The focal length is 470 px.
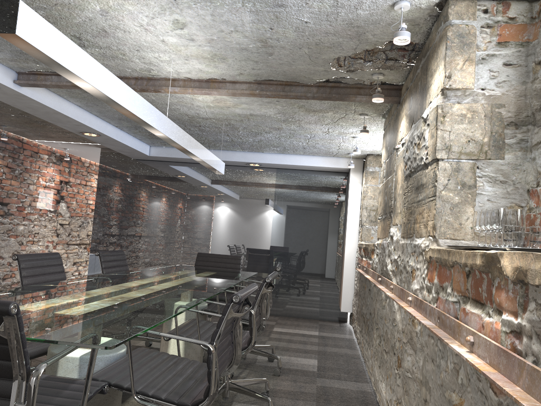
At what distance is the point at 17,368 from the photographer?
4.22ft

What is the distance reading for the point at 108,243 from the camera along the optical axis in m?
6.71

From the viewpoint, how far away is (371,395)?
10.9 ft

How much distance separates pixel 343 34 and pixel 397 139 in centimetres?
97

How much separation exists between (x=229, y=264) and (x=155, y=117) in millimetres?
2429

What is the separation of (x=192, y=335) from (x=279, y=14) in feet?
5.90

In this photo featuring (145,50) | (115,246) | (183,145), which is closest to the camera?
(145,50)

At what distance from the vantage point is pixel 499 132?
77.0 inches

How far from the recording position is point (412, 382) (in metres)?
2.15

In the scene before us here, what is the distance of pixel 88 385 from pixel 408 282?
1.57 metres

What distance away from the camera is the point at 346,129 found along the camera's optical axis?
4.52 metres

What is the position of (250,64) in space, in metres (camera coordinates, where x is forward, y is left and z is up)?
(3.01, 0.13, 0.89)

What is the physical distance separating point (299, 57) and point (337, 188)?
3.69 m

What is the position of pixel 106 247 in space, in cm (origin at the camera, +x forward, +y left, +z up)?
(671, 234, -63)

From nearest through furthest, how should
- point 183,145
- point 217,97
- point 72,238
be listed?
point 183,145 → point 217,97 → point 72,238

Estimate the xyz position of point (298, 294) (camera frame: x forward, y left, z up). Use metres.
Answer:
(6.34, -0.38, -1.24)

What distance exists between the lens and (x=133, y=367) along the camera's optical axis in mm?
1985

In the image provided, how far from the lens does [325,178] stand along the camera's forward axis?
6.42 metres

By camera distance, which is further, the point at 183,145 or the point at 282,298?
the point at 282,298

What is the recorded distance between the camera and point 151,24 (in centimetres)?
254

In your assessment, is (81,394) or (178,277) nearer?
(81,394)

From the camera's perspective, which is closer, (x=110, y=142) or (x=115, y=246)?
(x=110, y=142)

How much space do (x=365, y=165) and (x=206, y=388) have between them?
4389mm
